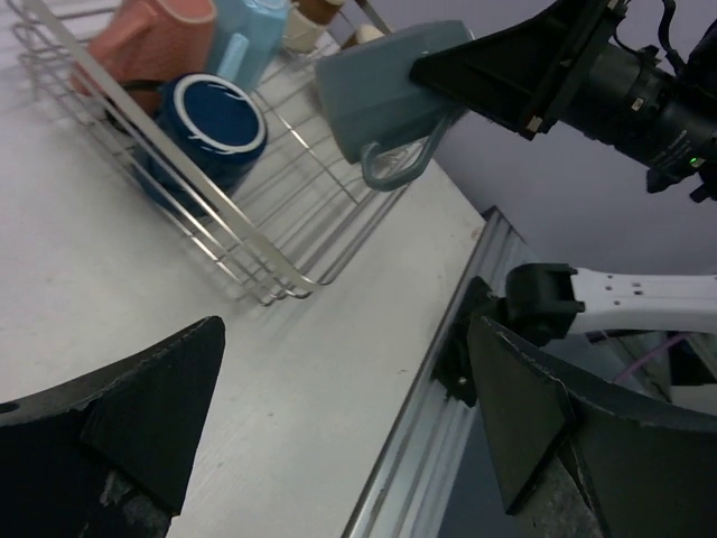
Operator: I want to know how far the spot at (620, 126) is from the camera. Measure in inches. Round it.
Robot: approximately 12 inches
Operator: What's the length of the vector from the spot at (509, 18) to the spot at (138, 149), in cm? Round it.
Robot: approximately 55 centimetres
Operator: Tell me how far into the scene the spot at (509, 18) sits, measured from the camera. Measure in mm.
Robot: approximately 624 millimetres
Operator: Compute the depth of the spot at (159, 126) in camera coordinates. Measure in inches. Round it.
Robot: approximately 13 inches
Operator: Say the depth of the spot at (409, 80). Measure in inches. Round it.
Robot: approximately 12 inches
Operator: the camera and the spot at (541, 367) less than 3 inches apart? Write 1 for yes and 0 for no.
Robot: 0
